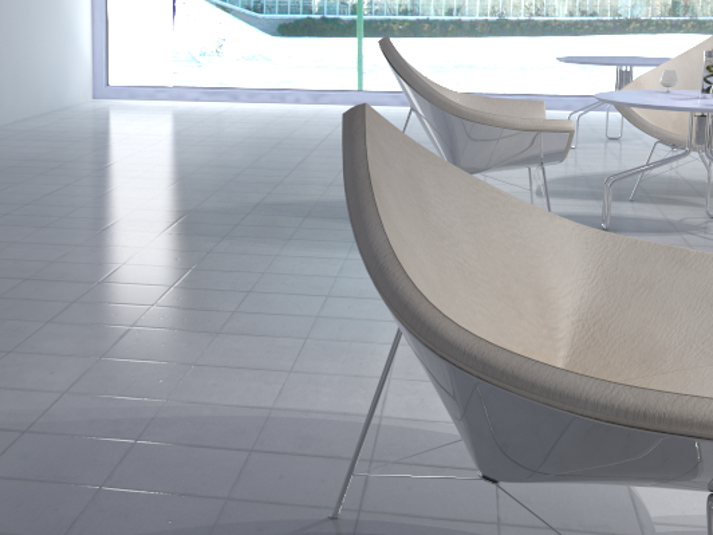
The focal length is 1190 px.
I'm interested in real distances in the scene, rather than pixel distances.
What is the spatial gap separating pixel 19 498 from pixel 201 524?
0.36 m

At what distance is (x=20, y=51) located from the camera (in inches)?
329

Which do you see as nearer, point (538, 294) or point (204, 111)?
point (538, 294)

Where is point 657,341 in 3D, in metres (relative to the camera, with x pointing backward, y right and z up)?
(-2.18, 0.53, -0.13)

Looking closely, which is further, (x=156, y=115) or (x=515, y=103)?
(x=156, y=115)

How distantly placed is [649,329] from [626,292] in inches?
3.3

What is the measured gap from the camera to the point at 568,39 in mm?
11196

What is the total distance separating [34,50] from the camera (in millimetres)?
8613

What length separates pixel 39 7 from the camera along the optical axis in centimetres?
867

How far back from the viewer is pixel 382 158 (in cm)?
198

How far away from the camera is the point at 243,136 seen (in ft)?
25.3

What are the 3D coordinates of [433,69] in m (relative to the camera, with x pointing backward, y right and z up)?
(-11.38, 0.73, 1.89)

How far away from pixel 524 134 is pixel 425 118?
43cm

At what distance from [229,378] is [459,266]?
3.40 feet

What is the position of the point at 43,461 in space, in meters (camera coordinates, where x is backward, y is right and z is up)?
(-2.39, -0.63, -0.40)

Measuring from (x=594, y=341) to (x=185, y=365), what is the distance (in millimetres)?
1196

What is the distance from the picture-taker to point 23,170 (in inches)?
239

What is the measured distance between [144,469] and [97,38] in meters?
8.15

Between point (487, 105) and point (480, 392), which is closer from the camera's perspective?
point (480, 392)

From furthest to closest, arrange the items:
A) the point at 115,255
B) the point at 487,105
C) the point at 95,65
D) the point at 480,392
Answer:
1. the point at 95,65
2. the point at 487,105
3. the point at 115,255
4. the point at 480,392

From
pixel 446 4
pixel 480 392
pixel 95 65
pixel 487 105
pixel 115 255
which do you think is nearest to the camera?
pixel 480 392

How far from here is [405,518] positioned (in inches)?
87.4

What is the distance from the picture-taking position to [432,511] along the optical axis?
2.25 metres
